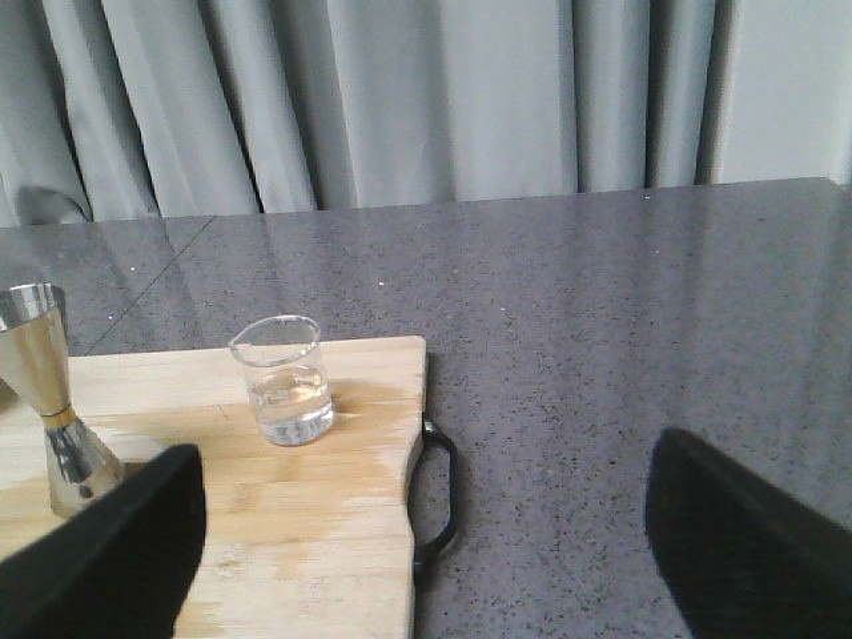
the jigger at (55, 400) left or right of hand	left
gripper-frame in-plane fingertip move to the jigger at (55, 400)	left 181 mm, down 85 mm
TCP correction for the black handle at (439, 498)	right 7 mm, down 148 mm
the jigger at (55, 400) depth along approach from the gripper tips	188 mm
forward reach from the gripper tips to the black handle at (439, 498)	191 mm
